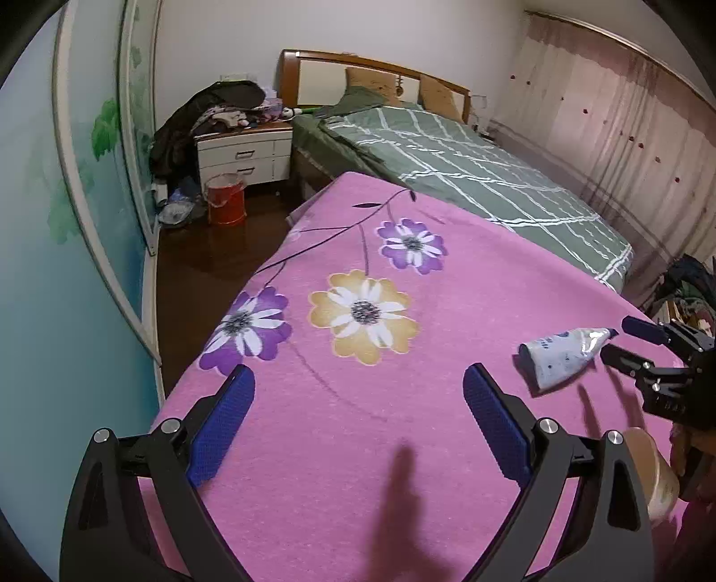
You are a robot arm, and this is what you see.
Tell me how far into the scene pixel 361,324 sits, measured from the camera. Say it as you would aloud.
Seventeen centimetres.
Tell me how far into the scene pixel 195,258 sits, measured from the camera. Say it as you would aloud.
One hundred twenty-three centimetres.
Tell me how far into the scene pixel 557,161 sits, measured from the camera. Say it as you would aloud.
Two hundred four centimetres.
